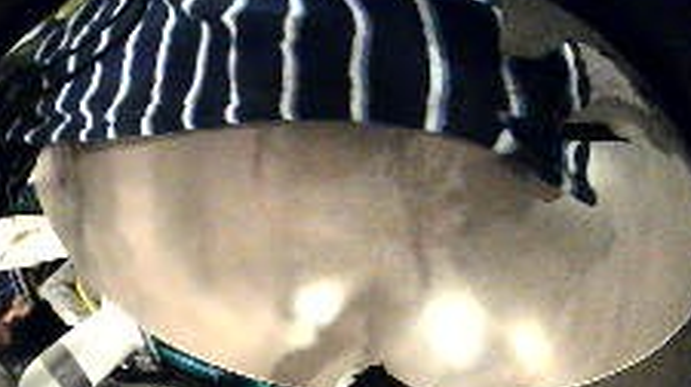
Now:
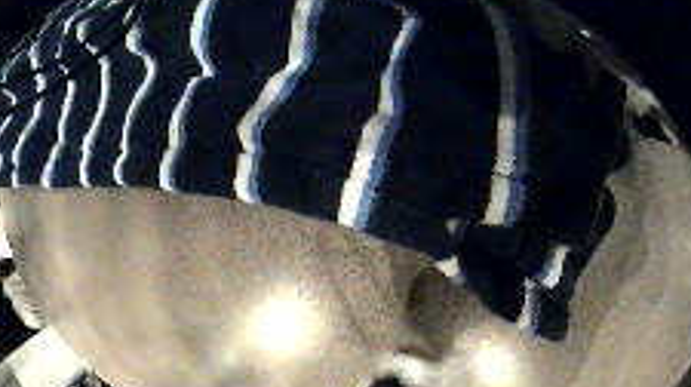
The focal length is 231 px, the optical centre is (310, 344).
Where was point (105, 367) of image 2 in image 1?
[165, 319]
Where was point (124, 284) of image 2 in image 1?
[198, 241]
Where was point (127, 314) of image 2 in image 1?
[198, 268]
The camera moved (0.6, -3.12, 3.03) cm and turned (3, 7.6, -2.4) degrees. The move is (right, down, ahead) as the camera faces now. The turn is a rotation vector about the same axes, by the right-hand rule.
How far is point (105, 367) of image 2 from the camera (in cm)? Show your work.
Same point in image 1: (165, 319)
Lens distortion: too large to triangulate
Depth ≈ 14.3 cm
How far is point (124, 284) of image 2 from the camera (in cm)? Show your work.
Same point in image 1: (198, 241)
Lens distortion: too large to triangulate
Depth ≈ 9.0 cm
